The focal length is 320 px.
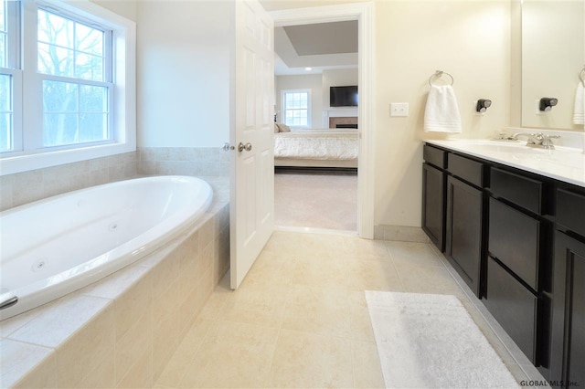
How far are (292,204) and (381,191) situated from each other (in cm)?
145

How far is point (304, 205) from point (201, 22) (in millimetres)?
2194

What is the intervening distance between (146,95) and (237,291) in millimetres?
2158

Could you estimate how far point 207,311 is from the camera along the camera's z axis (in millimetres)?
1682

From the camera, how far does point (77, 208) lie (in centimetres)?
206

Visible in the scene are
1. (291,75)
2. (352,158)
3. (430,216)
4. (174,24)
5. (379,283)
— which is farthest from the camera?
(291,75)

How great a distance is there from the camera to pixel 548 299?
107cm

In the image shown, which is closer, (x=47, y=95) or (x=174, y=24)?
(x=47, y=95)

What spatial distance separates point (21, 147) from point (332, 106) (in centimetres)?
843

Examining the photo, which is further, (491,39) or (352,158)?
(352,158)

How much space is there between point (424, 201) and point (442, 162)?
551 mm

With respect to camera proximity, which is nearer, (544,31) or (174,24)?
(544,31)

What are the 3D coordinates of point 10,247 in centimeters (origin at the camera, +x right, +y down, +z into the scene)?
(-138, 26, 156)

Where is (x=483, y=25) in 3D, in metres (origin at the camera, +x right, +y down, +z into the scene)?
(1.45, -1.29, 2.43)

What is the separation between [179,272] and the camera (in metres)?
1.43

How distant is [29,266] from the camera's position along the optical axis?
1.62 meters

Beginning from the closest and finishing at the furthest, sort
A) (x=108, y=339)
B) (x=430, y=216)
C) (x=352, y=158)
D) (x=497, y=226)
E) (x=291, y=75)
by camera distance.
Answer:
(x=108, y=339), (x=497, y=226), (x=430, y=216), (x=352, y=158), (x=291, y=75)

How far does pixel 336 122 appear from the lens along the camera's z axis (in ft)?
32.0

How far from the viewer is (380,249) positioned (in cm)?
258

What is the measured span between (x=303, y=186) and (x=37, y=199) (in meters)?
3.49

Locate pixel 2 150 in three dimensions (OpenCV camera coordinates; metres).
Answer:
(-1.75, -0.27, 1.93)

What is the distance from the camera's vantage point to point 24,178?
1937mm

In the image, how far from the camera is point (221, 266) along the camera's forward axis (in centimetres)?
205
